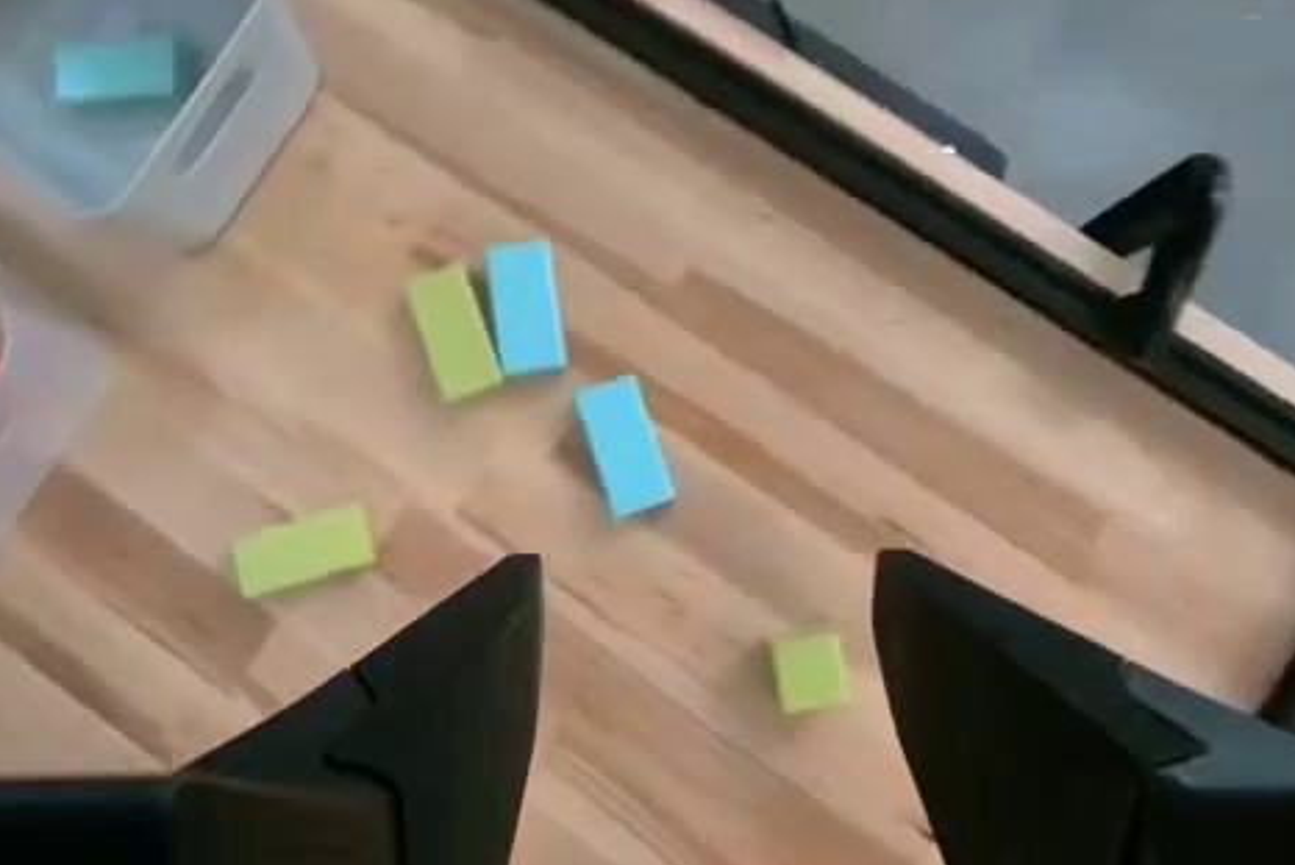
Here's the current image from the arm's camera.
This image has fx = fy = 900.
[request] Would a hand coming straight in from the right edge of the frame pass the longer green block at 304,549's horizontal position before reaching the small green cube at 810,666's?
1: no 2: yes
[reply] 1
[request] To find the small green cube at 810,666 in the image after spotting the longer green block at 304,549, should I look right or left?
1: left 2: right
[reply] 2
